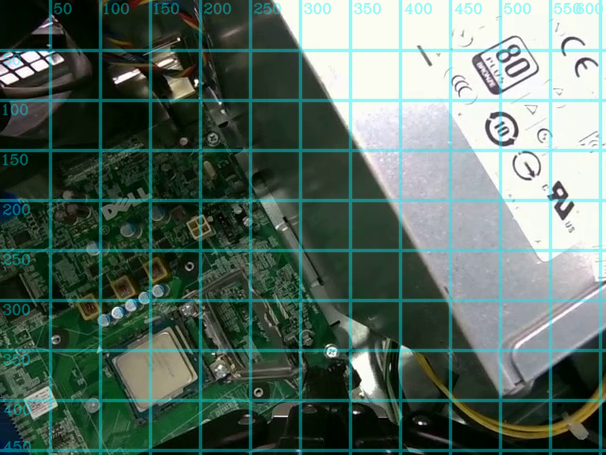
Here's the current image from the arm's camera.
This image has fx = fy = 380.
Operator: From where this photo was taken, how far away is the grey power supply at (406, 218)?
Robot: 6.7 centimetres
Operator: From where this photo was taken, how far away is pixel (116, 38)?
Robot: 15.0 centimetres
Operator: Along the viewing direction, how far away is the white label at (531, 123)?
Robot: 7.1 centimetres
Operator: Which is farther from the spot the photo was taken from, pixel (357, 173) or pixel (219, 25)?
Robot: pixel (219, 25)
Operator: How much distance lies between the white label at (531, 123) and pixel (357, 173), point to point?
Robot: 3.4 centimetres
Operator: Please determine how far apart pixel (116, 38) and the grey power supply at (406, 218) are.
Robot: 14.6 centimetres
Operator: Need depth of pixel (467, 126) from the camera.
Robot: 7.0 centimetres
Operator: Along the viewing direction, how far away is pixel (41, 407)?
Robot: 18.4 centimetres
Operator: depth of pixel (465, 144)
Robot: 6.9 centimetres
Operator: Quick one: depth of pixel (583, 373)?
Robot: 20.5 centimetres
